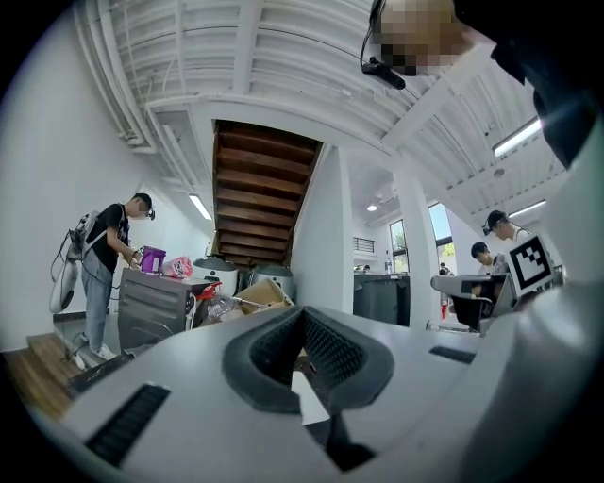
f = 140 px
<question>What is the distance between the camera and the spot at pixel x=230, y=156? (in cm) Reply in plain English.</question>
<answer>The spot at pixel x=230, y=156 appears at a camera distance of 145.3 cm.</answer>
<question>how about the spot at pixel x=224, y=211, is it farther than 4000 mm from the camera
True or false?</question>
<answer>false</answer>
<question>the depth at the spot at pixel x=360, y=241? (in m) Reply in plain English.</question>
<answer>Relative to the camera, the spot at pixel x=360, y=241 sits at a depth of 6.003 m.</answer>
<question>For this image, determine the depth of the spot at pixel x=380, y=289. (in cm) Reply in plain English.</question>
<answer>In this image, the depth of the spot at pixel x=380, y=289 is roughly 111.7 cm.</answer>
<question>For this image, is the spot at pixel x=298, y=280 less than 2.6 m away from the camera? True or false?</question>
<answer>true</answer>
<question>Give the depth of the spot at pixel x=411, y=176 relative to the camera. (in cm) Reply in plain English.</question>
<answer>The range from the camera to the spot at pixel x=411, y=176 is 136.8 cm.</answer>
